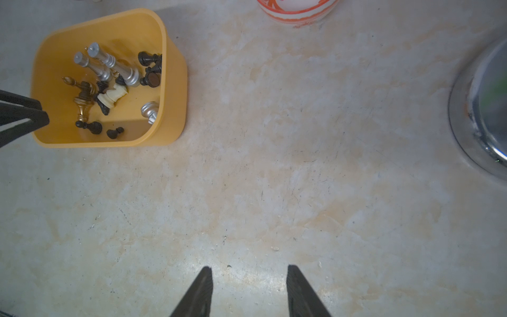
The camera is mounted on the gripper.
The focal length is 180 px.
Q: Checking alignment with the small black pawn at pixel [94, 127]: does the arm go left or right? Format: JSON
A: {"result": "left"}
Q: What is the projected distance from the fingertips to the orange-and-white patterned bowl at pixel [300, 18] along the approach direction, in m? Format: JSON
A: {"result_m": 0.173}
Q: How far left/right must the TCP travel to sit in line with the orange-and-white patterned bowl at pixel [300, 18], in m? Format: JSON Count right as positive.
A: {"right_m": 0.051}
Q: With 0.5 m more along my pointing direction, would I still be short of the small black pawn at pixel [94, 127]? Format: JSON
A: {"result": false}
